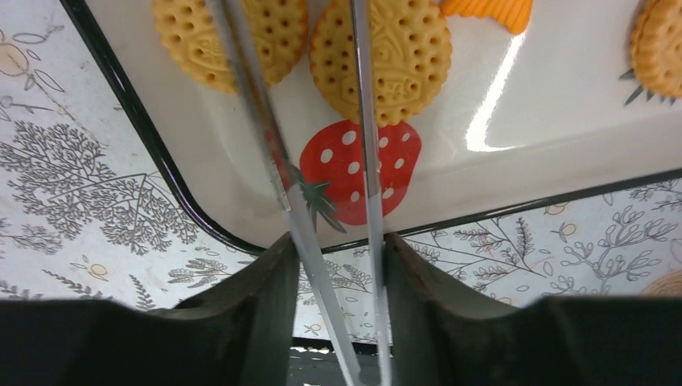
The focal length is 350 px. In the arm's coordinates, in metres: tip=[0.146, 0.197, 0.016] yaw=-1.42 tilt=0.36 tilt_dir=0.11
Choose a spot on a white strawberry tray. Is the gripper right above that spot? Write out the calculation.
White strawberry tray: pixel (529, 134)
Where the gripper would land: (342, 220)
Offset right in the image ≈ 0.078 m
Offset up in the image ≈ 0.040 m
Image right, in the arm's axes = (cos(yaw), sin(yaw)) = (cos(-1.42), sin(-1.42)) = (0.150, -0.989)
Image up, in the arm's axes = (-sin(yaw), cos(yaw)) = (0.989, 0.150)
Move = offset right * image right + offset up * image up = 0.078 * (0.150, -0.989) + 0.040 * (0.989, 0.150) = (0.051, -0.071) m
Goal = tip + move = (0.146, 0.197) + (0.051, -0.071) = (0.197, 0.126) m
Distance to move = sqrt(0.051^2 + (-0.071)^2) = 0.087 m
Lined up (within 0.02 m)? 0.087 >= 0.02, so no
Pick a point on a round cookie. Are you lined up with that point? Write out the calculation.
Round cookie: pixel (410, 32)
Where the gripper would land: (342, 220)
Offset right in the image ≈ 0.023 m
Offset up in the image ≈ 0.079 m
Image right, in the arm's axes = (cos(yaw), sin(yaw)) = (cos(-1.42), sin(-1.42)) = (0.150, -0.989)
Image up, in the arm's axes = (-sin(yaw), cos(yaw)) = (0.989, 0.150)
Move = offset right * image right + offset up * image up = 0.023 * (0.150, -0.989) + 0.079 * (0.989, 0.150) = (0.082, -0.011) m
Goal = tip + move = (0.146, 0.197) + (0.082, -0.011) = (0.228, 0.186) m
Distance to move = sqrt(0.082^2 + (-0.011)^2) = 0.083 m
Lined up (within 0.02 m)? 0.083 >= 0.02, so no
